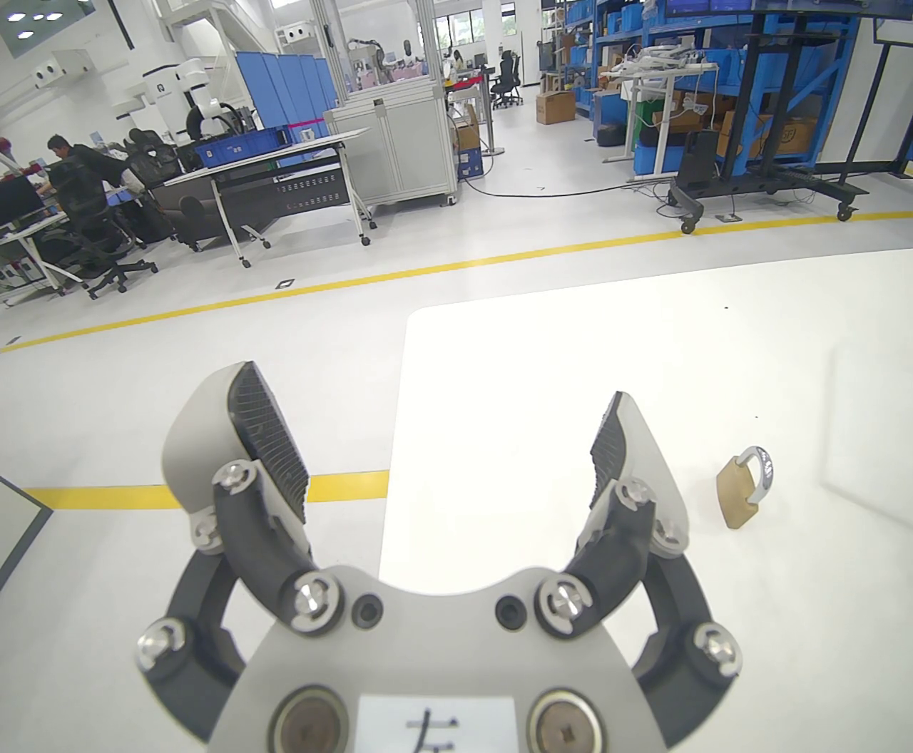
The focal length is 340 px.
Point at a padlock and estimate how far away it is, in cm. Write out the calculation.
Position in the image: (741, 487)
Endpoints: (723, 468), (761, 500)
Apparent size = sqrt((761 - 723)^2 + (500 - 468)^2) = 50 px
True size: about 3.5 cm
Depth = focal length * true size / apparent size = 340 * 3.5 / 50 = 23.8 cm
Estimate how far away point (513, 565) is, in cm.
25.6
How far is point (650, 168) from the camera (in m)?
2.750
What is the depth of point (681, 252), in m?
1.861
